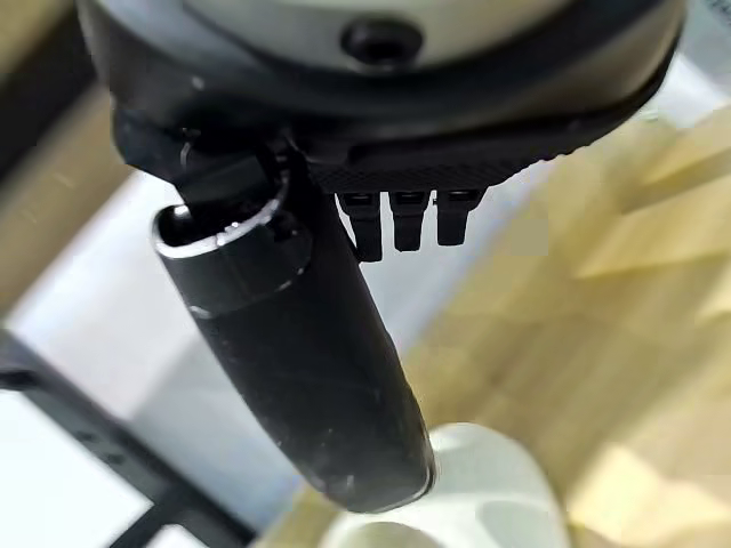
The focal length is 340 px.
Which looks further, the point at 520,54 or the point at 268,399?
the point at 268,399

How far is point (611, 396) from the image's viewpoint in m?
0.19

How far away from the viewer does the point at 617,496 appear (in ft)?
0.50

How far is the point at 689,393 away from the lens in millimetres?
156

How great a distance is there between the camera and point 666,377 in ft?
0.56

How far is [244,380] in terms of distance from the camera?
0.07 meters

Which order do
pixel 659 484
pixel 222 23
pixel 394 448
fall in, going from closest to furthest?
pixel 222 23
pixel 394 448
pixel 659 484

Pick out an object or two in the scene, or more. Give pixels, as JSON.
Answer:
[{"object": "cream slipper", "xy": [457, 491]}]

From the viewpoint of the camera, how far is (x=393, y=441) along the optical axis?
84 millimetres

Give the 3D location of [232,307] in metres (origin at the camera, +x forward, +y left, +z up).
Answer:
(0.058, 0.022, -0.004)

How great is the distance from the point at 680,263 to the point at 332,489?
0.25 meters

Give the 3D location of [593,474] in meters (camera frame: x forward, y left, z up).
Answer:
(0.172, -0.114, -0.095)

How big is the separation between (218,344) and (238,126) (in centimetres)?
3.7

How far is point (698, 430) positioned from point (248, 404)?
0.18 meters

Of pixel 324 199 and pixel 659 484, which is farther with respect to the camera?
pixel 659 484

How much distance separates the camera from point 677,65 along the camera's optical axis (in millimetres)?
370

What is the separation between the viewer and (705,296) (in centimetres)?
18.2

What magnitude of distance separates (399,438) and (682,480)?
0.13 meters
